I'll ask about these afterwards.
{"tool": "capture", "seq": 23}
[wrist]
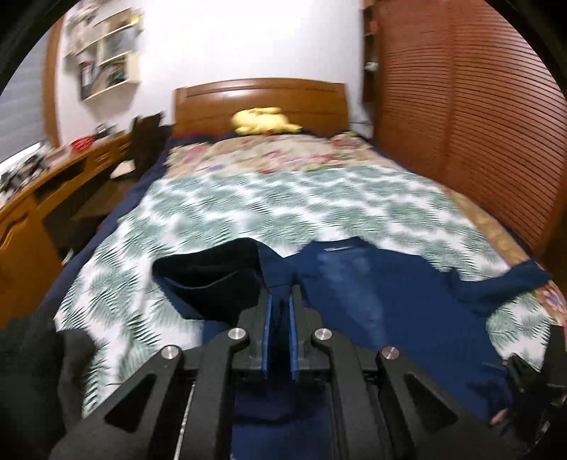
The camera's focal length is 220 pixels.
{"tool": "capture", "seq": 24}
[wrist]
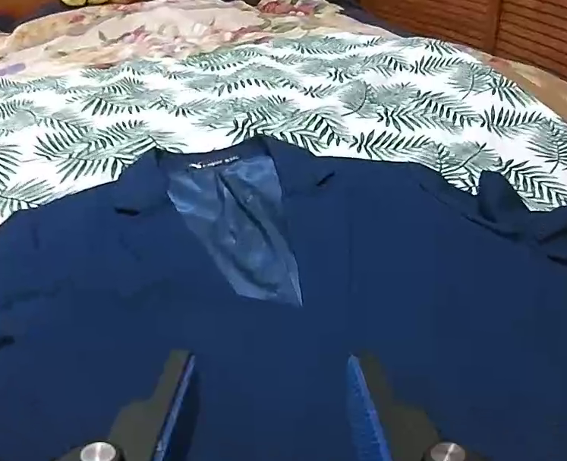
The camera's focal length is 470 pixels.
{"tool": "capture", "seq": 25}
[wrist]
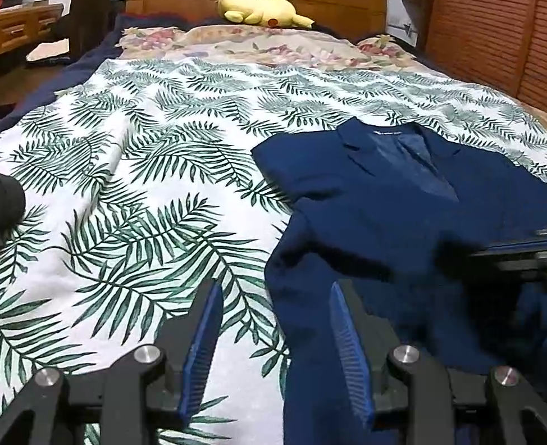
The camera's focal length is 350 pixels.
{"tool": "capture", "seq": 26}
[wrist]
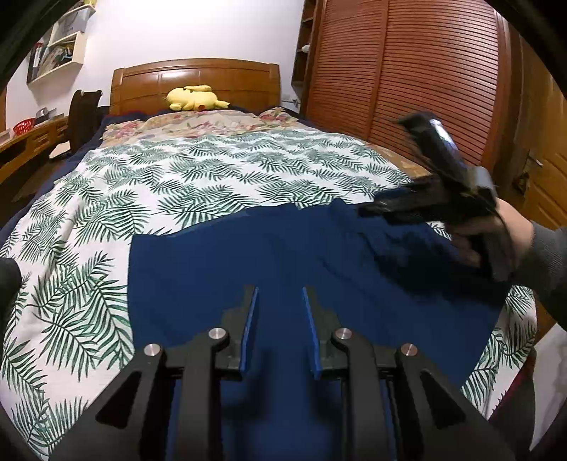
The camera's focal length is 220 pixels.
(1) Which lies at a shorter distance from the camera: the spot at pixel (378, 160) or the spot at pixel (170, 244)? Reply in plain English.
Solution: When the spot at pixel (378, 160) and the spot at pixel (170, 244) are compared by distance to the camera, the closer is the spot at pixel (170, 244).
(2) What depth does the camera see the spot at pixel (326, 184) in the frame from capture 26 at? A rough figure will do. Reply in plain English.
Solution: The distance from the camera to the spot at pixel (326, 184) in the frame from capture 26 is 53 centimetres.
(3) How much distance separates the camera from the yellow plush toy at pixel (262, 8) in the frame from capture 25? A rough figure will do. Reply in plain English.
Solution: The yellow plush toy at pixel (262, 8) in the frame from capture 25 lies at roughly 140 centimetres from the camera.
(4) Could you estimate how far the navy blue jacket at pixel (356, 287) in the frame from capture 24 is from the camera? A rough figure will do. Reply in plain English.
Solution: The distance from the camera to the navy blue jacket at pixel (356, 287) in the frame from capture 24 comes out to 32 centimetres.
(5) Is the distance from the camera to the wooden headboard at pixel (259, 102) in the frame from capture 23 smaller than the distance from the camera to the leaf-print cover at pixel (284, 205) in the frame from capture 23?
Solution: No
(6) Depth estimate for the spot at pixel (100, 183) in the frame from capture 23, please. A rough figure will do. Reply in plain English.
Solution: From where the picture was taken, the spot at pixel (100, 183) in the frame from capture 23 is about 106 centimetres away.
